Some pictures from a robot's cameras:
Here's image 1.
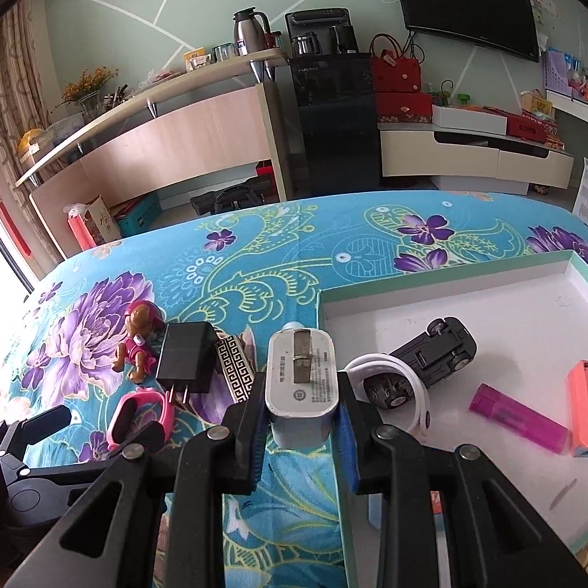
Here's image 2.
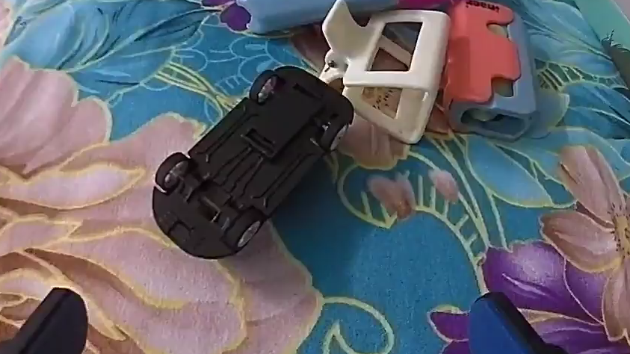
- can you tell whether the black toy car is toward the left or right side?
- left
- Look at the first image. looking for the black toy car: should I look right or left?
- right
